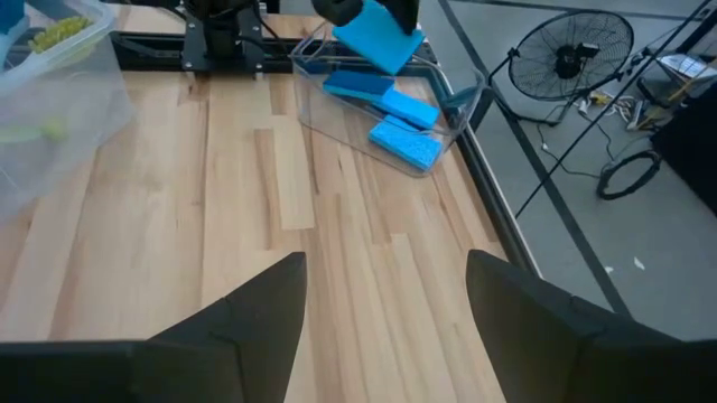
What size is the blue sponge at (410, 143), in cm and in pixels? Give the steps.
Actual span ≈ 10.3 cm
Edges: (378, 124), (435, 159)
Span in the image = √((435 − 378)² + (159 − 124)²) = 67 px
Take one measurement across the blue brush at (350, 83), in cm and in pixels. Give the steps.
Actual span ≈ 9.9 cm
Edges: (327, 79), (387, 90)
Span in the image = √((387 − 327)² + (90 − 79)²) = 61 px
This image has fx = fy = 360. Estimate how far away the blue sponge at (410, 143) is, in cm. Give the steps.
Depth = focal length × actual span / span in the image = 360 × 10.3 / 67 = 55.3 cm
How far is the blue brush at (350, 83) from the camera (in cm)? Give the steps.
Depth = focal length × actual span / span in the image = 360 × 9.9 / 61 = 58.4 cm
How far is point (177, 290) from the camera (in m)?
0.39
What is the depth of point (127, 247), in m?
0.41
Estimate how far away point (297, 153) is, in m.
0.53
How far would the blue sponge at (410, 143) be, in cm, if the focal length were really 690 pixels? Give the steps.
Depth = focal length × actual span / span in the image = 690 × 10.3 / 67 = 106.1 cm
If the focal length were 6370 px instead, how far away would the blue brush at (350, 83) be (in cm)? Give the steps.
Depth = focal length × actual span / span in the image = 6370 × 9.9 / 61 = 1033.8 cm
